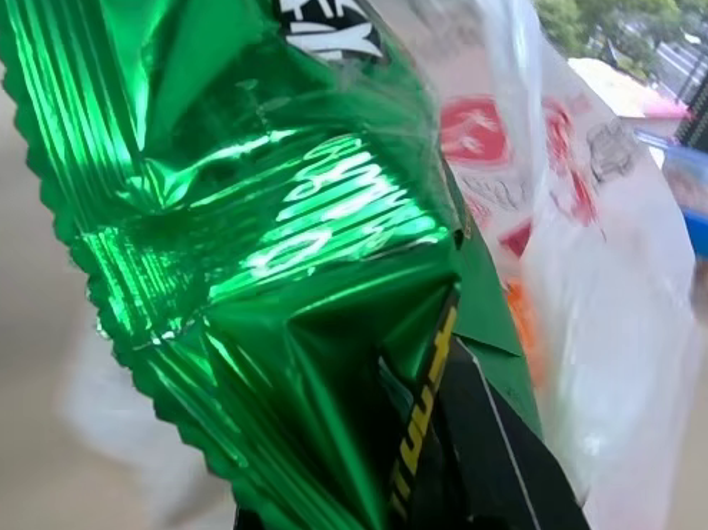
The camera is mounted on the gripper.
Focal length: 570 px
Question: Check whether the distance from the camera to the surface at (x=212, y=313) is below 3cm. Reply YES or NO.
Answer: NO

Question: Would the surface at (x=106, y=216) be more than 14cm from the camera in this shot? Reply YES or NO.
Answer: NO

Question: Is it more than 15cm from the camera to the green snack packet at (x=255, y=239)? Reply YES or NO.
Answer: NO

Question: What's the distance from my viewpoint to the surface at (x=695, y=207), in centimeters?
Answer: 37cm

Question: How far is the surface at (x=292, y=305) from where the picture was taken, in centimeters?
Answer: 6cm

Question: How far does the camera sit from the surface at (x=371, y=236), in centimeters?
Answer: 7cm

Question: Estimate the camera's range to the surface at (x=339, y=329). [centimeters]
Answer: 6cm

